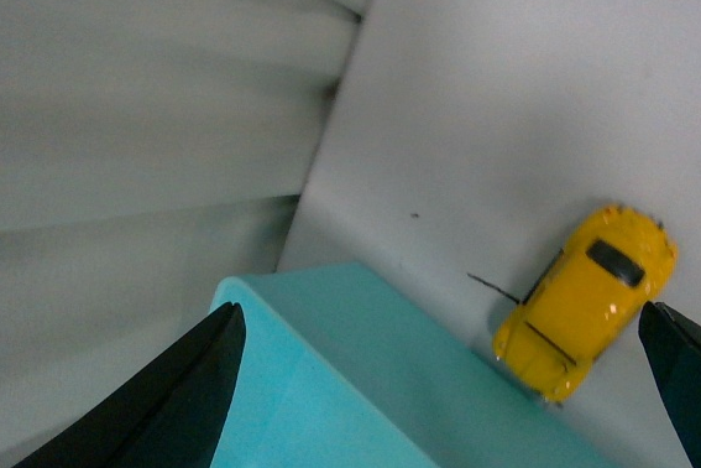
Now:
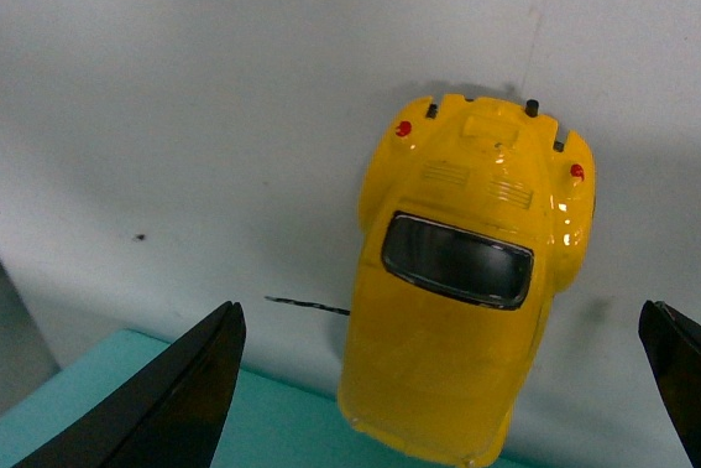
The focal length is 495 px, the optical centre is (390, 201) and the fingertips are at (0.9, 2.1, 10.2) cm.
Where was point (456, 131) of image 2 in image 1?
[629, 221]
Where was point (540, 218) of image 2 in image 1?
[652, 264]
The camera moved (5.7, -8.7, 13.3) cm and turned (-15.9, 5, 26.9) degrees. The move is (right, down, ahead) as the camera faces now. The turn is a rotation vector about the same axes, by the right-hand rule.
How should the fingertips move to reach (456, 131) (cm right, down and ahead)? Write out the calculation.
In image 1: (629, 221)
Lens distortion: small
Corrected for the turn = (629, 221) rotated by (15.9, -5, -26.9) degrees = (542, -16)
Shift in y = -16 - 131 = -147 px
Pixels from centre = -16 - 201 = -217 px
Depth = (focal length · move down - pixels from centre · move ahead) / shift = (495 · (-8.7) - (-217) · 13.3) / (-147) = (-4306.5 - (-2886.1)) / (-147) = -1420.4 / (-147) = 9.7 cm
Right of the camera = (x - centre x) · depth / focal length = (456 - 390) · 9.7 / 495 = 1.3 cm
Down from the camera = (y - centre y) · depth / focal length = (131 - 201) · 9.7 / 495 = -1.4 cm
From the fingertips = (right, down, depth) - fingertips = (1.3, -1.4, 9.7) - (0.9, 2.1, 10.2) = (0.4, -3.5, -0.5) cm
Would the fingertips close on that exact spot? no
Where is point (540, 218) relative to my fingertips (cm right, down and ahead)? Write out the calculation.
In image 1: (652, 264)
Lens distortion: small
Corrected for the turn = (652, 264) rotated by (15.9, -5, -26.9) degrees = (577, 15)
Shift in y = 15 - 218 = -203 px
Pixels from centre = 15 - 201 = -186 px
Depth = (focal length · move down - pixels from centre · move ahead) / shift = (495 · (-8.7) - (-186) · 13.3) / (-203) = (-4306.5 - (-2473.8)) / (-203) = -1832.7 / (-203) = 9.0 cm
Right of the camera = (x - centre x) · depth / focal length = (540 - 390) · 9.0 / 495 = 2.7 cm
Down from the camera = (y - centre y) · depth / focal length = (218 - 201) · 9.0 / 495 = 0.3 cm
From the fingertips = (right, down, depth) - fingertips = (2.7, 0.3, 9.0) - (0.9, 2.1, 10.2) = (1.8, -1.8, -1.2) cm
Would the fingertips close on that exact spot? no
